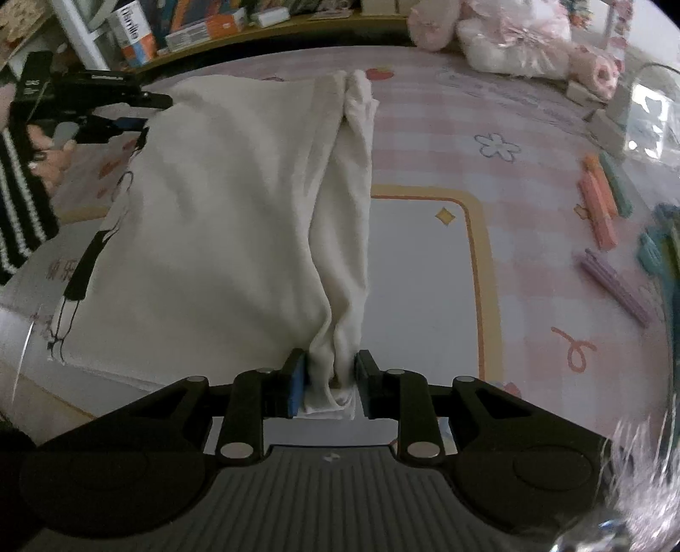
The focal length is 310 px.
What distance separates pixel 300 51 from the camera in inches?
15.05

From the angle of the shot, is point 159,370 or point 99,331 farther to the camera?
point 99,331

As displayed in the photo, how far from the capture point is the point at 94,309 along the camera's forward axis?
18.7 centimetres

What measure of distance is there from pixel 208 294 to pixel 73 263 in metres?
0.21

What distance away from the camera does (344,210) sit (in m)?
0.17

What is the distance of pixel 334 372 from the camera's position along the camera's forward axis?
134 millimetres

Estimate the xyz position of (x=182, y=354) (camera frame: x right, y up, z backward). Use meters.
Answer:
(-0.080, -0.039, -0.157)

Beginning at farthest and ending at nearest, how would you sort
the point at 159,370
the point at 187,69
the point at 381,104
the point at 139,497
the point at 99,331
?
the point at 187,69 → the point at 381,104 → the point at 99,331 → the point at 159,370 → the point at 139,497

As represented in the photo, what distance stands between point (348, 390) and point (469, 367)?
74 millimetres

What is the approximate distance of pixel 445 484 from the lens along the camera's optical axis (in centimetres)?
4.6

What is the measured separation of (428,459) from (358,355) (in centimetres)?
7.9

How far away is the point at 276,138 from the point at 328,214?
10.3 centimetres

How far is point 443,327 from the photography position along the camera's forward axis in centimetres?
17.1

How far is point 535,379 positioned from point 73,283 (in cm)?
34.7

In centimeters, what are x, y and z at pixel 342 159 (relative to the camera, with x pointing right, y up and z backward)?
(0.8, 7.9, -19.2)

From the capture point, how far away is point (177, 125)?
266mm

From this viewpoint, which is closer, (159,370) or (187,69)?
(159,370)

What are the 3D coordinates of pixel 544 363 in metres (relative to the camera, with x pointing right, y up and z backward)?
(0.125, -0.047, -0.149)

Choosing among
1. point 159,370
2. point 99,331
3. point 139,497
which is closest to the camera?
point 139,497

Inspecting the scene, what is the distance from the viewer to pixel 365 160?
18.7 cm

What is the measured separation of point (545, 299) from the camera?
0.546 feet

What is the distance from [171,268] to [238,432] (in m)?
0.14

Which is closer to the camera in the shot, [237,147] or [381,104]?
[237,147]
